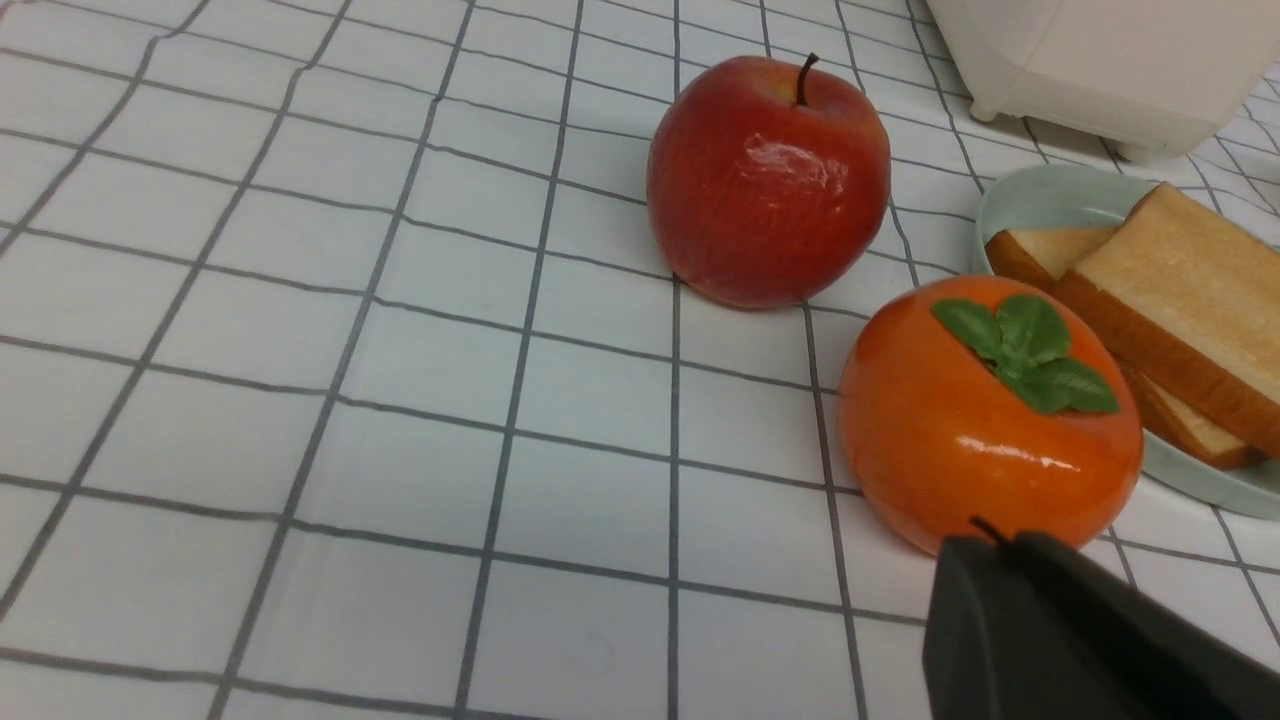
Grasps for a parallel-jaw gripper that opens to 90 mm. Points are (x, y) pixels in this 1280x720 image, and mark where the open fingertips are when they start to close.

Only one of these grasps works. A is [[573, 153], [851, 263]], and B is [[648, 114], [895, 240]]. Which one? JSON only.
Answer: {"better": "B", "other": "slips"}

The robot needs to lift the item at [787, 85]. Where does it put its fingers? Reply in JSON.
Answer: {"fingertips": [[635, 124], [897, 237]]}

